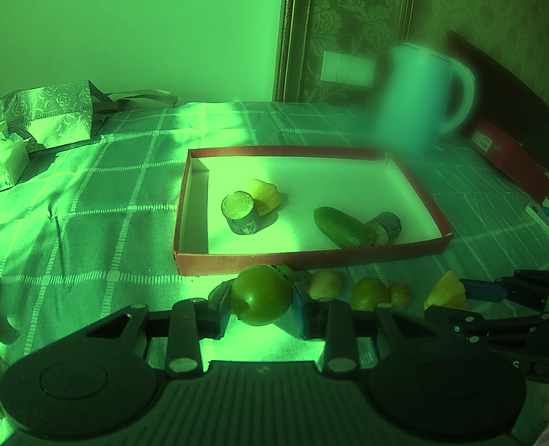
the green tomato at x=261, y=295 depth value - 5 inches
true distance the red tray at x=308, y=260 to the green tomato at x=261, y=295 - 5 inches
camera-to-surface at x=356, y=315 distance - 4 inches
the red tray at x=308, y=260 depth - 10 inches
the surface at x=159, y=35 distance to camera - 20 inches
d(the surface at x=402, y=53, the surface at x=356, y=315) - 22 inches
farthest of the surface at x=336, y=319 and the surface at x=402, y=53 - The surface at x=402, y=53
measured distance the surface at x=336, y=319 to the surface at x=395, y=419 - 2 inches
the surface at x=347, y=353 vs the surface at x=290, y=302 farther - The surface at x=290, y=302
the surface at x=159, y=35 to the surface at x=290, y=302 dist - 28 inches
